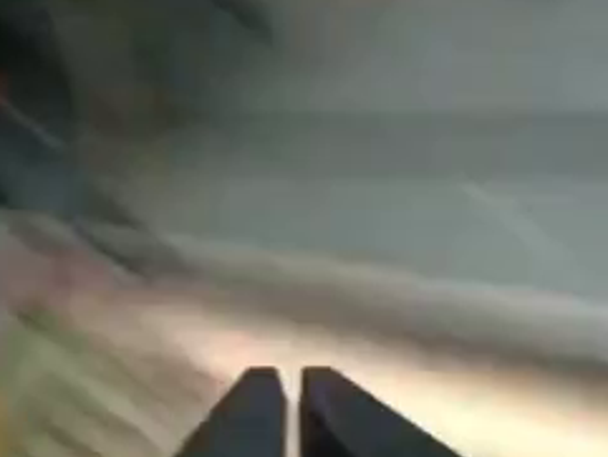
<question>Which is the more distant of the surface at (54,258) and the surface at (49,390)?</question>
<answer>surface at (54,258)</answer>
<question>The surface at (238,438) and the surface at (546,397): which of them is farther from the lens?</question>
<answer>surface at (546,397)</answer>
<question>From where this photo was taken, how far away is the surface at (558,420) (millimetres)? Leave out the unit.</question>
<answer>441</answer>
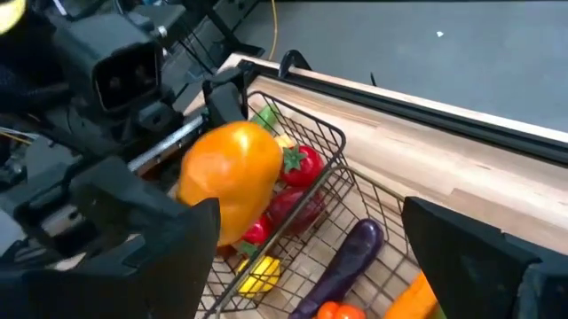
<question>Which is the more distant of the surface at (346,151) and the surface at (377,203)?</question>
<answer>surface at (346,151)</answer>
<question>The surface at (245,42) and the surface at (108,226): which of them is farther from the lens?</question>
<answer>surface at (245,42)</answer>
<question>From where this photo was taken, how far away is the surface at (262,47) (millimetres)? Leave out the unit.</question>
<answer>2578</answer>
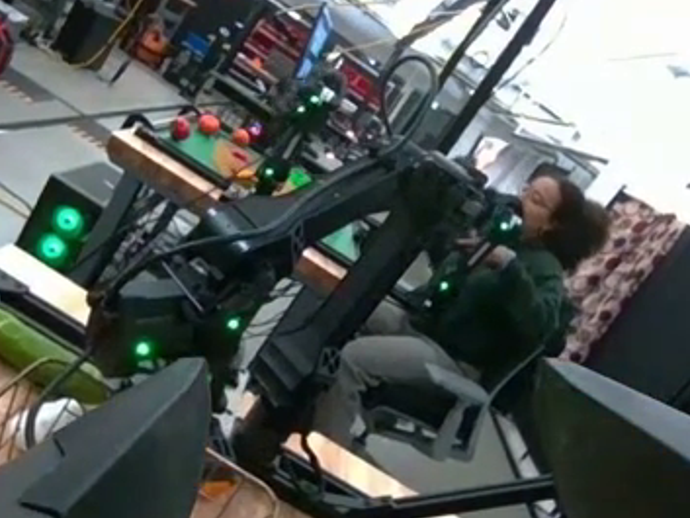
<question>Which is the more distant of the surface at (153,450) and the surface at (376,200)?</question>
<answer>surface at (376,200)</answer>
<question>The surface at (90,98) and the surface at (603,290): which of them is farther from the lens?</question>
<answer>surface at (90,98)</answer>
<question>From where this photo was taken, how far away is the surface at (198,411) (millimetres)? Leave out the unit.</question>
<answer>95</answer>
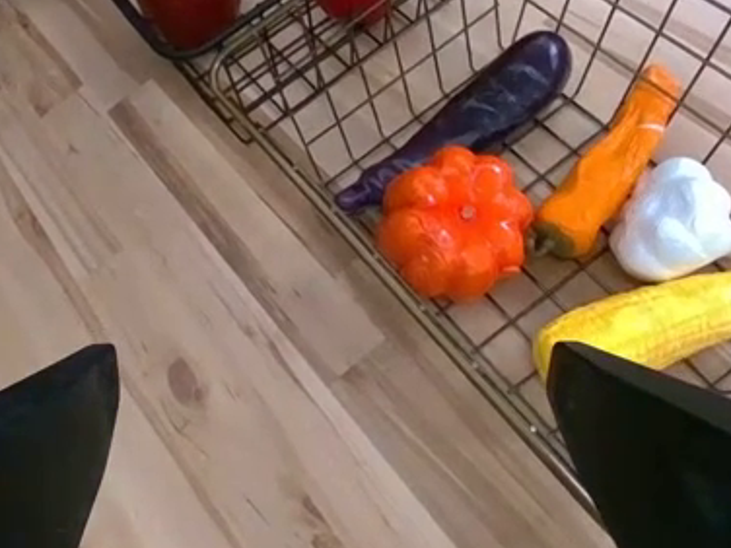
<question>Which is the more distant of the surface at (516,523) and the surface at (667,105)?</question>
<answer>surface at (667,105)</answer>
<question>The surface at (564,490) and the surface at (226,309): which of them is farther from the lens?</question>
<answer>surface at (226,309)</answer>
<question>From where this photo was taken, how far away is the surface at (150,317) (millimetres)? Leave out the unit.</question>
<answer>396</answer>
